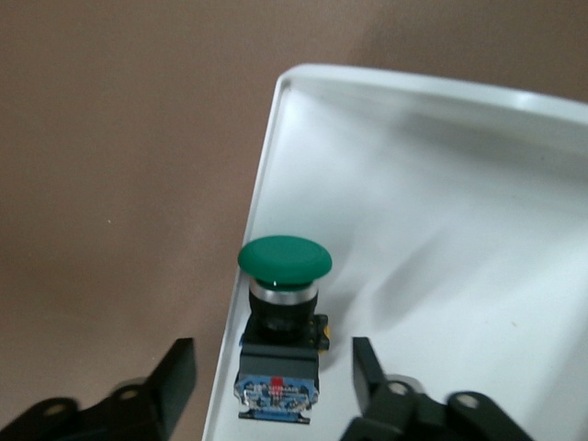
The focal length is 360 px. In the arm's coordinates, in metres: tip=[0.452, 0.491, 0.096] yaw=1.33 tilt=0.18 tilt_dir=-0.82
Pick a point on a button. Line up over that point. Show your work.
Button: pixel (283, 322)
Spot straight below the gripper: (272, 351)
Offset right in the image ≈ 0.007 m
Offset up in the image ≈ 0.024 m
Image right, in the arm's axes = (cos(yaw), sin(yaw)) = (cos(1.33), sin(1.33)) = (0.238, 0.971)
Image up, in the arm's axes = (-sin(yaw), cos(yaw)) = (-0.971, 0.238)
Move = offset right × image right + offset up × image up = 0.007 × (0.238, 0.971) + 0.024 × (-0.971, 0.238) = (-0.022, 0.013) m
Target = tip + move = (0.452, 0.491) + (-0.022, 0.013) = (0.430, 0.504) m
Length of the move = √((-0.022)² + 0.013²) = 0.026 m
Already lined up (within 0.02 m)? 0.026 ≥ 0.02, so no
